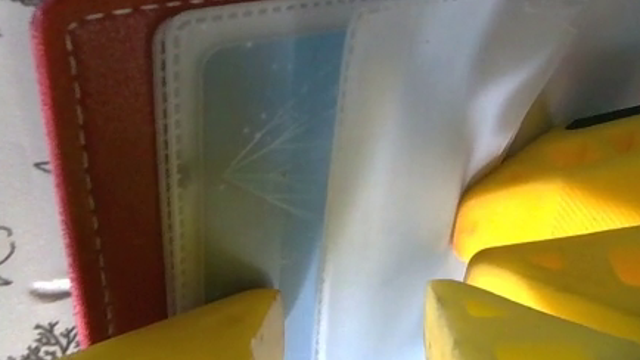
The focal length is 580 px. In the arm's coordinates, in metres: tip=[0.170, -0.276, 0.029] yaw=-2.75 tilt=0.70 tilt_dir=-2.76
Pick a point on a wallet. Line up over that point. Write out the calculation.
Wallet: at (264, 126)
Spot straight below the gripper: (312, 274)
Error right in the image ≈ -0.008 m
Error up in the image ≈ 0.034 m
Image right, in the arm's axes = (cos(yaw), sin(yaw)) = (cos(-2.75), sin(-2.75)) = (-0.924, -0.382)
Image up, in the arm's axes = (-sin(yaw), cos(yaw)) = (0.382, -0.924)
Move = error right × image right + error up × image up = -0.008 × (-0.924, -0.382) + 0.034 × (0.382, -0.924) = (0.020, -0.028) m
Target = tip + move = (0.170, -0.276) + (0.020, -0.028) = (0.190, -0.304) m
Length of the move = √(0.020² + (-0.028)²) = 0.034 m
Lined up already (within 0.02 m)? 0.034 ≥ 0.02, so no
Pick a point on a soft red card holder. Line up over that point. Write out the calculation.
Soft red card holder: at (93, 30)
Spot straight below the gripper: (312, 274)
Error right in the image ≈ -0.027 m
Error up in the image ≈ 0.052 m
Image right, in the arm's axes = (cos(yaw), sin(yaw)) = (cos(-2.75), sin(-2.75)) = (-0.924, -0.382)
Image up, in the arm's axes = (-sin(yaw), cos(yaw)) = (0.382, -0.924)
Move = error right × image right + error up × image up = -0.027 × (-0.924, -0.382) + 0.052 × (0.382, -0.924) = (0.045, -0.038) m
Target = tip + move = (0.170, -0.276) + (0.045, -0.038) = (0.215, -0.314) m
Length of the move = √(0.045² + (-0.038)²) = 0.059 m
Lined up already (within 0.02 m)? 0.059 ≥ 0.02, so no
